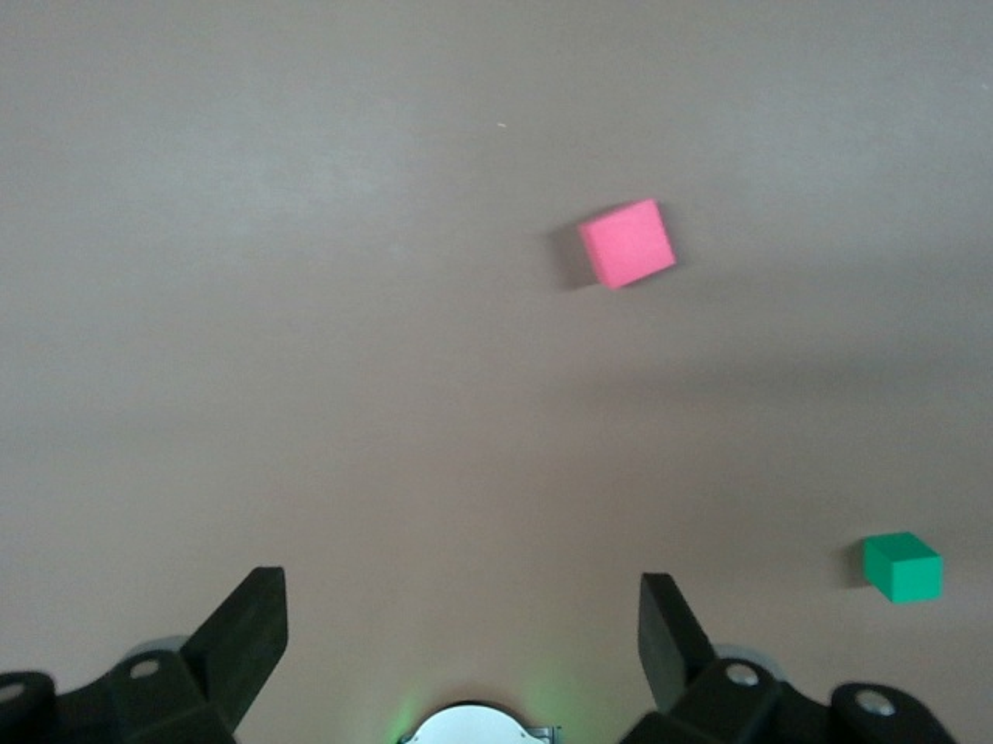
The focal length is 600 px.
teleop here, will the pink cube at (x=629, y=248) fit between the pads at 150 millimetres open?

Yes

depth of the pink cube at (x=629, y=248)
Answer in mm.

513

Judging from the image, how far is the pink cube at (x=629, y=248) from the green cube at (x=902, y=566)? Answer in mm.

436

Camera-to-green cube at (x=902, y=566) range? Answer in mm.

607

